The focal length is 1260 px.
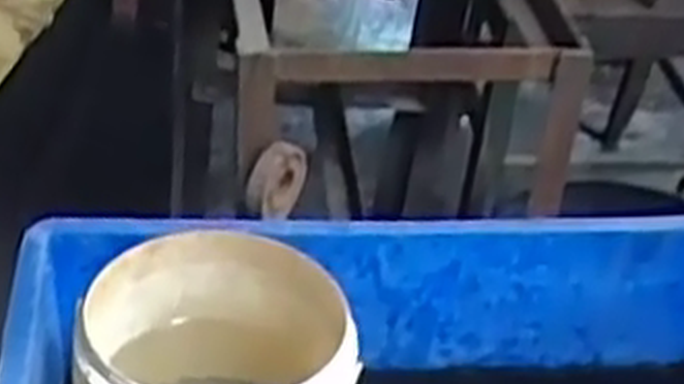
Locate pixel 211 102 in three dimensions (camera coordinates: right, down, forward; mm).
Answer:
(-211, -145, 2039)

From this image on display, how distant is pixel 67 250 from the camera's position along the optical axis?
32.46 inches

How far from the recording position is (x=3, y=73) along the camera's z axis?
1254mm

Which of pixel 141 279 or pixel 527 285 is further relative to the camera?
pixel 527 285

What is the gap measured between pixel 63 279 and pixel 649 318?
1.374ft

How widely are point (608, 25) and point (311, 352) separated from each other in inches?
53.49

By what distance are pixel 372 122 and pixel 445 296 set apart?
131.0cm

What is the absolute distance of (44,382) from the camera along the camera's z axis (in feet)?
2.44

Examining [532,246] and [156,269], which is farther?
[532,246]

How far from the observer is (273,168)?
137.0 cm

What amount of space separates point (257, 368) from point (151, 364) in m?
0.07

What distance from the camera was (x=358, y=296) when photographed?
877 mm

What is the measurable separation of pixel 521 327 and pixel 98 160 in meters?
0.72

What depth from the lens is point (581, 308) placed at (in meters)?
0.91

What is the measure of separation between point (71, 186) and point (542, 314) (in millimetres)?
740

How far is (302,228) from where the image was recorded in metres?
0.84

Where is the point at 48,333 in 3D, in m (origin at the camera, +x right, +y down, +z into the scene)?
(-0.180, 0.087, 0.764)

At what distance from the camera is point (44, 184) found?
1.44 meters

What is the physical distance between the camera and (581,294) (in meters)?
0.90

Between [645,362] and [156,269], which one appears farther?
[645,362]

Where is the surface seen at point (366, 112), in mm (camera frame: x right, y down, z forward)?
(40, -133, 2131)
